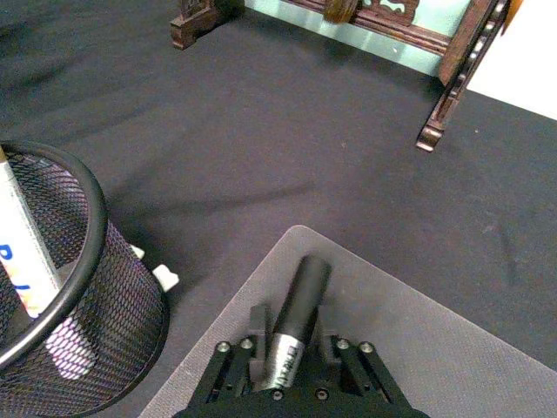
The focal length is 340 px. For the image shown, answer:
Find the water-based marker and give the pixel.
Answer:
(296,322)

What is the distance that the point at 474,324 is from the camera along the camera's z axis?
187mm

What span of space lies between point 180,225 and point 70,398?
4.28 inches

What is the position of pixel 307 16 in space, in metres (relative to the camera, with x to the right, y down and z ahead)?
(0.033, -0.203, 0.359)

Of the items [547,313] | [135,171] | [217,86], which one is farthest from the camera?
[217,86]

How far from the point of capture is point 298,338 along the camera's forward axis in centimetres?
16.7

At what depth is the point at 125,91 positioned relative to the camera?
29.8 cm

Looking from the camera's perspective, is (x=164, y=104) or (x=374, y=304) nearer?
(x=374, y=304)

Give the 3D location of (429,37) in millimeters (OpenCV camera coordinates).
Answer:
(114, -127, 253)

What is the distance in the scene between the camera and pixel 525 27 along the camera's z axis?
260 millimetres

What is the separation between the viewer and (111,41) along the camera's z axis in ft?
1.120

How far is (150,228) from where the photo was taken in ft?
0.717

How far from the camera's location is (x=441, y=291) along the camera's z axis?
199 mm

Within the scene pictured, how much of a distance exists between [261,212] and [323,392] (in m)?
0.140

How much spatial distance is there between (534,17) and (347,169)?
0.180 meters

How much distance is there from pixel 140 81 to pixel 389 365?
0.973 feet

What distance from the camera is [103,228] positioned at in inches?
4.21

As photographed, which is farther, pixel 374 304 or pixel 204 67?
pixel 204 67
